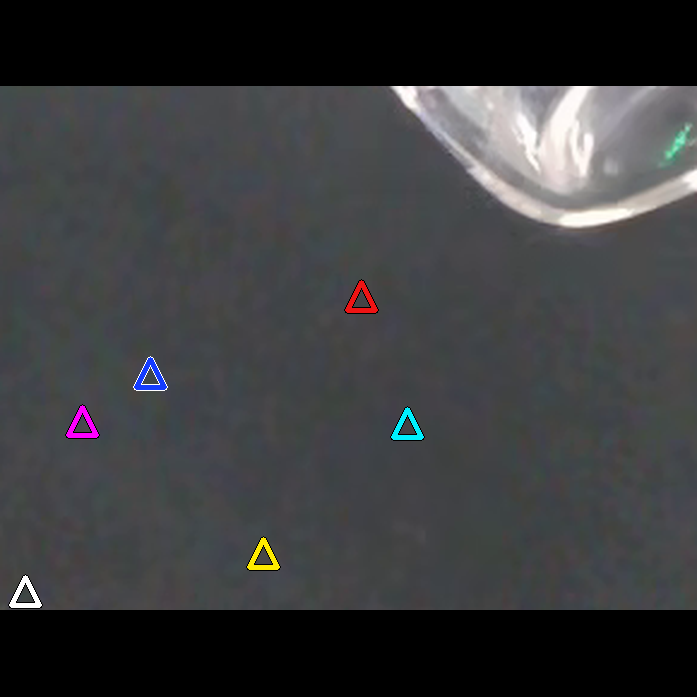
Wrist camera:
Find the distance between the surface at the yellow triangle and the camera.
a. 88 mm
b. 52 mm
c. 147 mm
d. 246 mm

d.

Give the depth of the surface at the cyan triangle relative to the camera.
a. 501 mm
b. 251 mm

b.

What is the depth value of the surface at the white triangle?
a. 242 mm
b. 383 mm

a.

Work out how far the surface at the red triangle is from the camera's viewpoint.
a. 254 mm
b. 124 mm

a.

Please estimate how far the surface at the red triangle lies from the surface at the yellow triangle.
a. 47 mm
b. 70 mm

a.

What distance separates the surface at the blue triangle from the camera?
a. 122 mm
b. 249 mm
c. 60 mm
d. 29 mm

b.

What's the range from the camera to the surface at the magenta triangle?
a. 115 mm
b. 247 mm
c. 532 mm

b.

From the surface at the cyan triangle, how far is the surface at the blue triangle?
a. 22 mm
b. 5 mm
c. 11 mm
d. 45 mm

d.

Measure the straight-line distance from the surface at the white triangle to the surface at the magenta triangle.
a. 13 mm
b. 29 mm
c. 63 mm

b.

